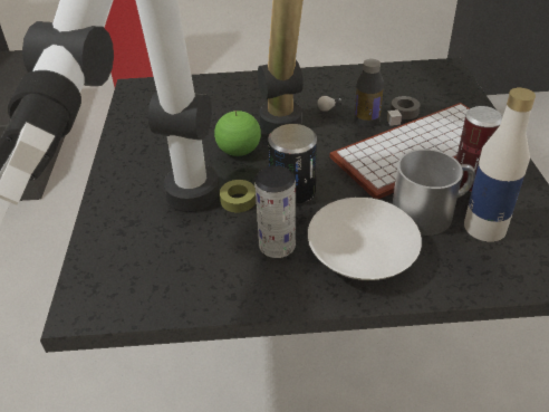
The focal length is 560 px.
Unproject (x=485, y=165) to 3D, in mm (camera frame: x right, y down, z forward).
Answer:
(283, -54, 755)

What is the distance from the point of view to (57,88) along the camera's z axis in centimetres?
53.2

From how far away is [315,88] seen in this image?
115.2 cm

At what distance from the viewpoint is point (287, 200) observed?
2.429 ft

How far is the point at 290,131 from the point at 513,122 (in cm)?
31.4

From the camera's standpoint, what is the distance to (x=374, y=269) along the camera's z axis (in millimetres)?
790

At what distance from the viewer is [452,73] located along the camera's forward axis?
3.879 feet

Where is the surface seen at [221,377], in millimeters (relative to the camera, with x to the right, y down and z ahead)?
(-125, 400, 1355)

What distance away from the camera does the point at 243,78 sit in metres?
1.191

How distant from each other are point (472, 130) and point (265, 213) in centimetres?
33.8

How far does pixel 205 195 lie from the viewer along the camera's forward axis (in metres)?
0.876

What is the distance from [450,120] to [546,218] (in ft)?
0.844

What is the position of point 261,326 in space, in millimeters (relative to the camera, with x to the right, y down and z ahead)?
(-17, 154, 739)

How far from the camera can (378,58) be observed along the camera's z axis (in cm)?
246.4

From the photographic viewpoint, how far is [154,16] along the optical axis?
2.191 ft

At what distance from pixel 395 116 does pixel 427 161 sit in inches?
8.07

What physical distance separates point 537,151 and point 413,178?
50.41 inches
